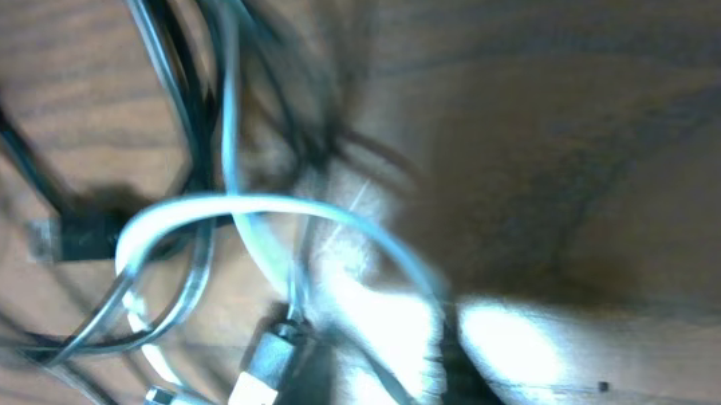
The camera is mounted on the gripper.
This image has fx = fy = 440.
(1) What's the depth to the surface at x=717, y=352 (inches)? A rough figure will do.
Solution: roughly 3 inches
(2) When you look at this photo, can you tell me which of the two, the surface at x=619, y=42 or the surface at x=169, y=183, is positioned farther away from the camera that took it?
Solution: the surface at x=169, y=183
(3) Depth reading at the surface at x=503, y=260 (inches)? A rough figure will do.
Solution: roughly 4 inches
